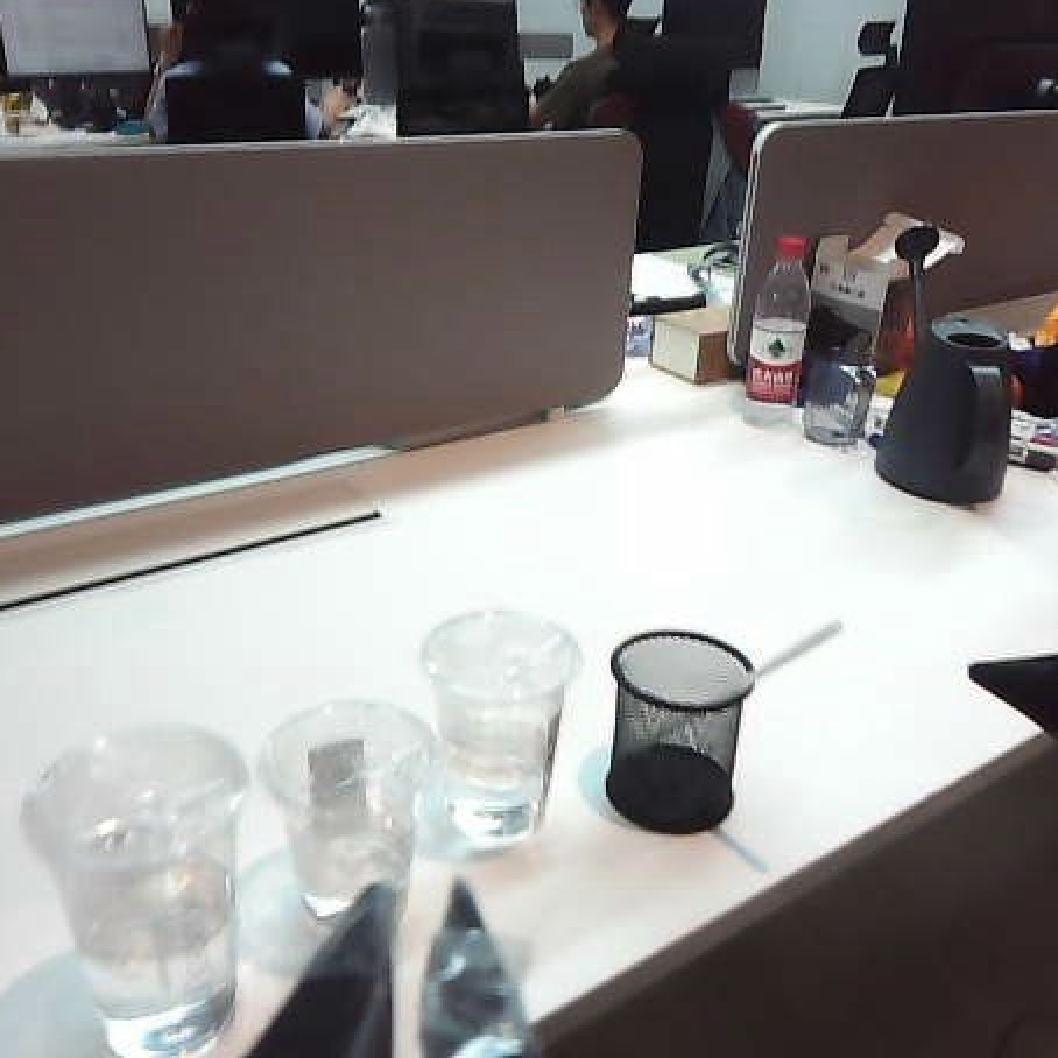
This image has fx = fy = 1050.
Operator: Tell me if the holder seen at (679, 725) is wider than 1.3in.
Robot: Yes.
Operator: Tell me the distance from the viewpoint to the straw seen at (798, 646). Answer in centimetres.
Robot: Approximately 79.4cm.
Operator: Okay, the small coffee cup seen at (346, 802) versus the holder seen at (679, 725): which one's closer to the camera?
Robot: The small coffee cup.
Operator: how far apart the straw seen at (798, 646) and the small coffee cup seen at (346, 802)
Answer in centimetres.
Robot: Approximately 39.6cm.
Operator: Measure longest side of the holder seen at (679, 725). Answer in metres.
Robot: Approximately 0.126m.
